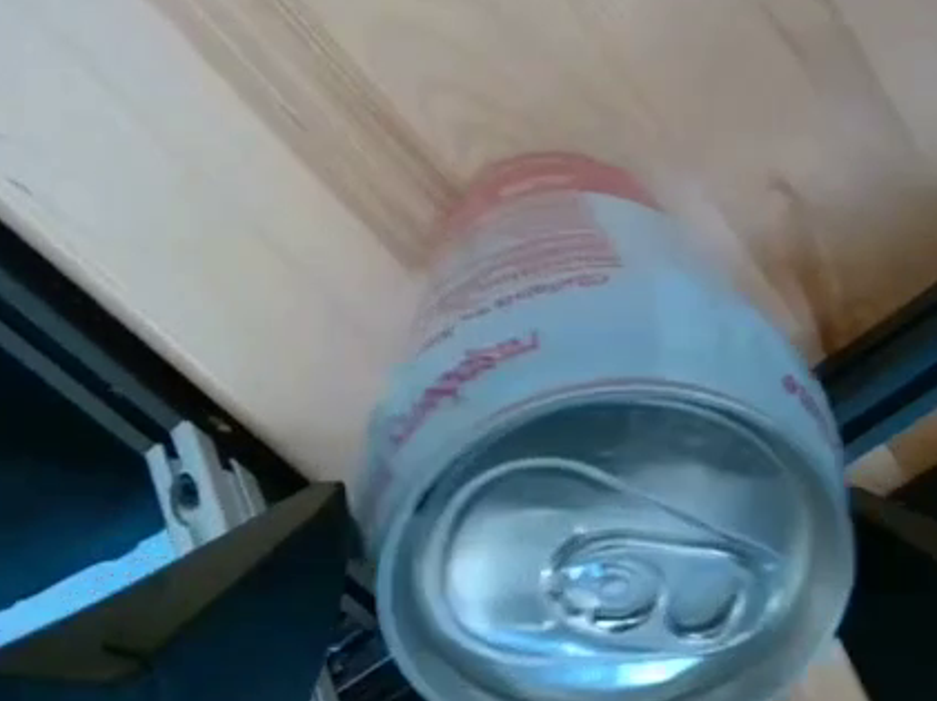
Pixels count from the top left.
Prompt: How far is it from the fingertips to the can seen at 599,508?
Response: Approx. 24 mm.

